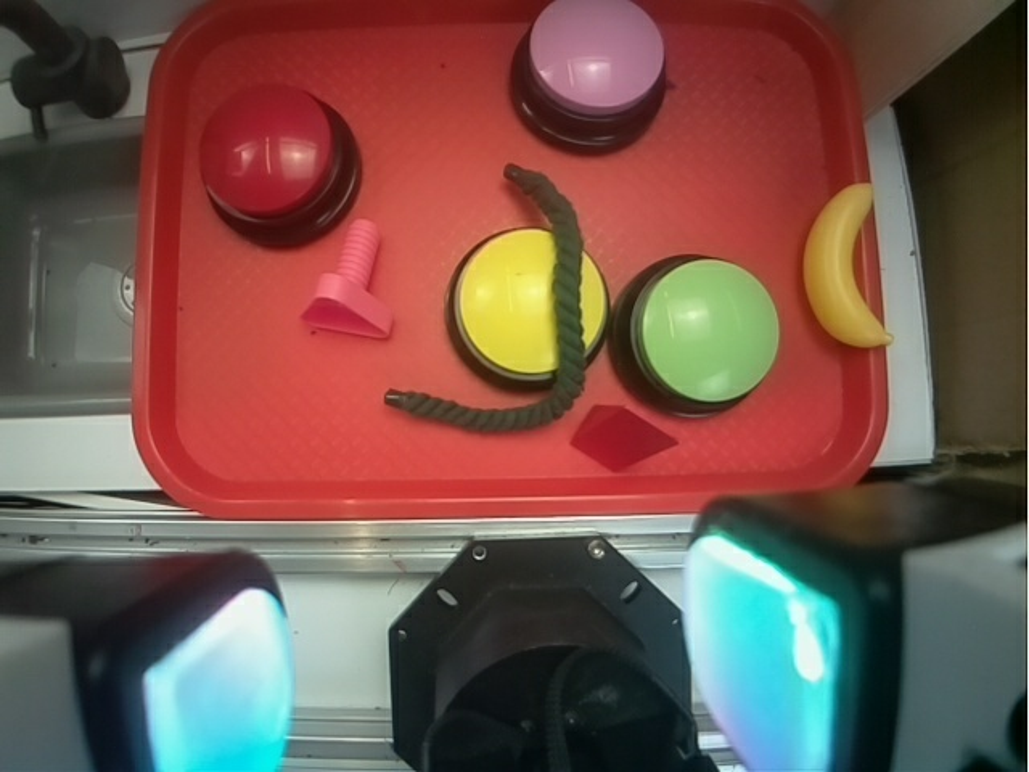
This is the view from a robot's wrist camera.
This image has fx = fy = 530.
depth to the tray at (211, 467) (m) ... 0.285
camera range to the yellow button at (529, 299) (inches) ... 10.0
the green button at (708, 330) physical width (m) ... 0.073
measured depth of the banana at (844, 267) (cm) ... 28.6
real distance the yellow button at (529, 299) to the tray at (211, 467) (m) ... 0.193
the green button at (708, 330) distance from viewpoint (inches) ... 10.3
